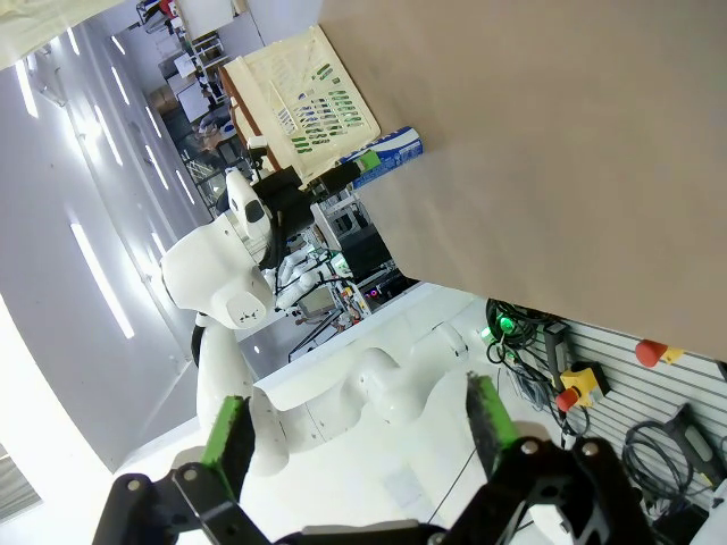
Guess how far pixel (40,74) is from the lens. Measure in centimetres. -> Looks like 272.0 centimetres.
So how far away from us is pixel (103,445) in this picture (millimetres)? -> Approximately 1977 millimetres.
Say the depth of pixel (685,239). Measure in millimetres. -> Estimated at 255 millimetres.
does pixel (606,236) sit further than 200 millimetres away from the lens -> yep
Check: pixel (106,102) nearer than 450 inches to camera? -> yep
